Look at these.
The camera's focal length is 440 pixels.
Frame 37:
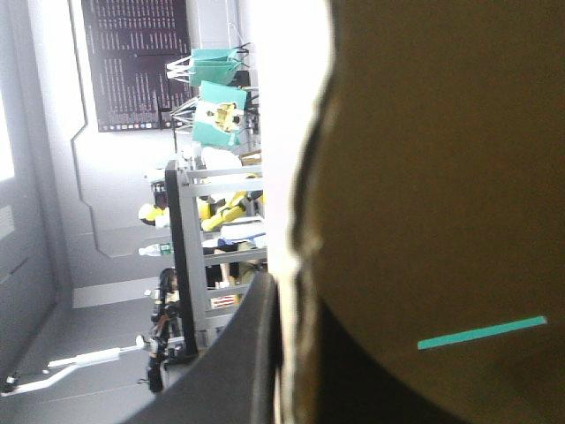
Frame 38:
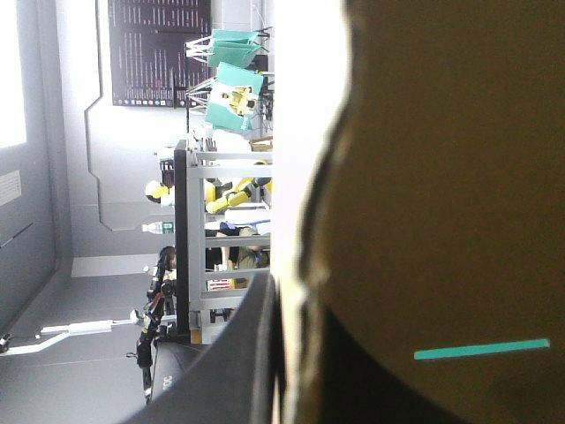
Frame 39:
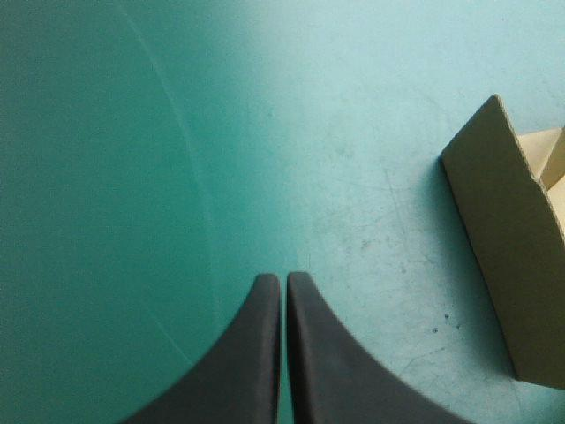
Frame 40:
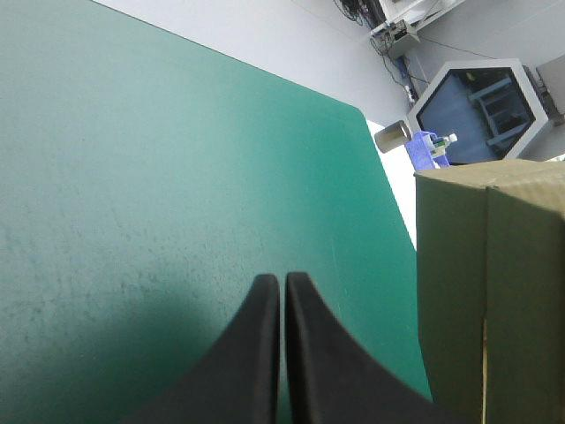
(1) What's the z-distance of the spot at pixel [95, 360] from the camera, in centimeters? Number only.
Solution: 34
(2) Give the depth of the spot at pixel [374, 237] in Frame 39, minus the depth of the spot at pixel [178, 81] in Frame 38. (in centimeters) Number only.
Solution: -477
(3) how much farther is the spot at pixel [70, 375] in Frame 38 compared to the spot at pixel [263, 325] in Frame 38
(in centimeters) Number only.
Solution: 364
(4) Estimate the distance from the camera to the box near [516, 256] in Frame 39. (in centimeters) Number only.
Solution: 29
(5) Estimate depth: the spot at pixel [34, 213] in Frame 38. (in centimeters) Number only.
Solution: 491
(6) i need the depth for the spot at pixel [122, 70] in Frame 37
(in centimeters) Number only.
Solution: 497
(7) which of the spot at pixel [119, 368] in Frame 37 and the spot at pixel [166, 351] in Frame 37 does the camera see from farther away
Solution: spot at pixel [119, 368] in Frame 37
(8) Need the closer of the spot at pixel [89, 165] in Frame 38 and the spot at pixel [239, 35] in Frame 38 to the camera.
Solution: spot at pixel [239, 35] in Frame 38
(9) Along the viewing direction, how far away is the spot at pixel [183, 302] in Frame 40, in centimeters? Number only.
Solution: 43
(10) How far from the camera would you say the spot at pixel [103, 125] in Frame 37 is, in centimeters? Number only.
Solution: 513
